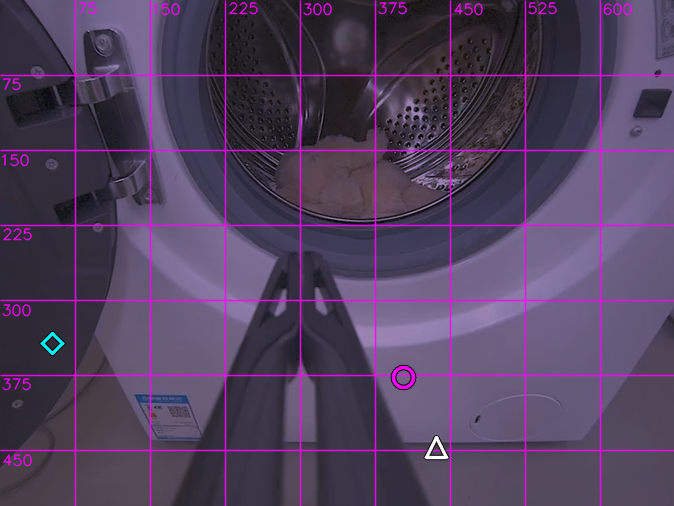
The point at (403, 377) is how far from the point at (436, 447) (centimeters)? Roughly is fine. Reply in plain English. About 19 cm, straight-line.
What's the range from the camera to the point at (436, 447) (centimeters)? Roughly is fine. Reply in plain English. 58 cm from the camera.
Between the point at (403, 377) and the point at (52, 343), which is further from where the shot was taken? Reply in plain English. It's the point at (403, 377).
